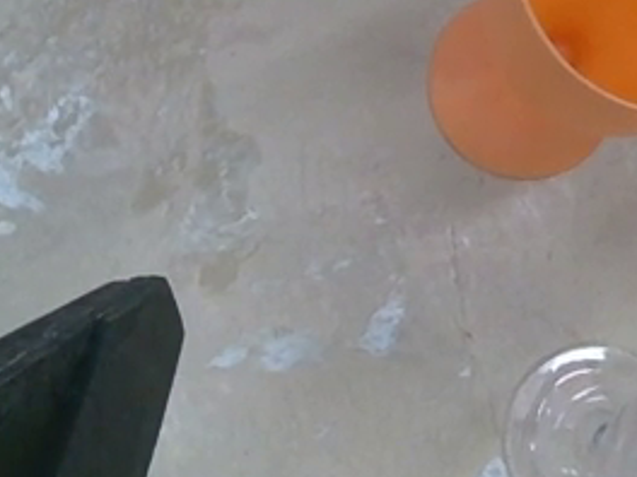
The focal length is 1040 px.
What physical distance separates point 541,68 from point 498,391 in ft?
0.571

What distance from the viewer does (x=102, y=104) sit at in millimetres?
389

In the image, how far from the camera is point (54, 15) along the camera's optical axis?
1.281 ft

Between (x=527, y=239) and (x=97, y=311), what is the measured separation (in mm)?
280

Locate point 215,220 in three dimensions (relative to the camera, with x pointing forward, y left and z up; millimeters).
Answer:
(387, 35, 7)

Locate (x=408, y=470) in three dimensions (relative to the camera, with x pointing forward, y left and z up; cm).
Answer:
(38.4, -3.4, -8.3)

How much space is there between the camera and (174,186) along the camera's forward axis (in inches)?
15.26

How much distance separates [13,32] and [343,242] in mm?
140

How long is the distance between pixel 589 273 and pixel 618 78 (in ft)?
0.304

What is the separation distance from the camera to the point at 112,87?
1.278ft

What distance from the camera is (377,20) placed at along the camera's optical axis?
39.3 cm

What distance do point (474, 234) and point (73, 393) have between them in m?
0.282

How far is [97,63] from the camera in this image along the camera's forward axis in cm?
39.0

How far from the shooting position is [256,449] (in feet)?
1.256

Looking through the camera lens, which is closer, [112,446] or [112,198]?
[112,446]

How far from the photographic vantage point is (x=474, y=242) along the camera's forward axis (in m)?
0.389

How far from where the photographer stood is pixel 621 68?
323mm

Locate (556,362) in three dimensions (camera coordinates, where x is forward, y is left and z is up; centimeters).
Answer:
(38.6, -9.0, -4.7)
